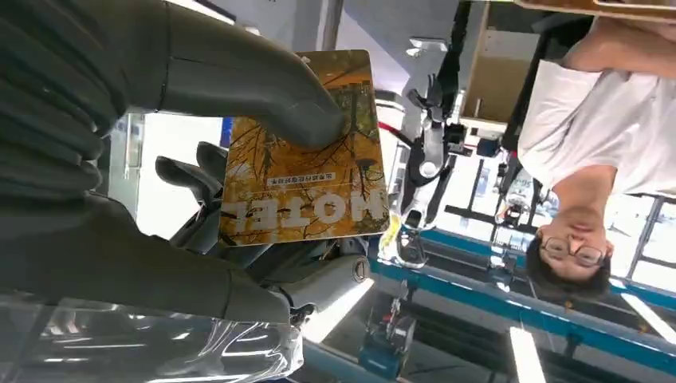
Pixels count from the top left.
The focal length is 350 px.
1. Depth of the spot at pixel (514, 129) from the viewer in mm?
1053mm
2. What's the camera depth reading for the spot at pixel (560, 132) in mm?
952mm
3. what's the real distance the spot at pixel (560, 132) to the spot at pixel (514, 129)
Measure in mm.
130mm
